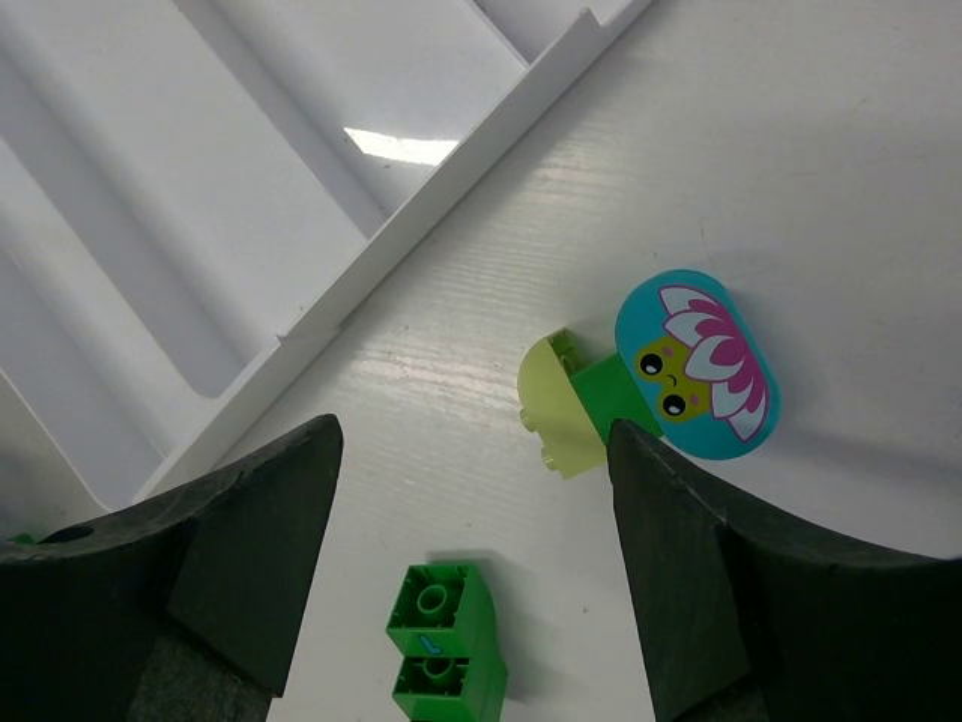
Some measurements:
range to the green double brick seen at x=453, y=680 from gripper tips (cm) ... 14.2
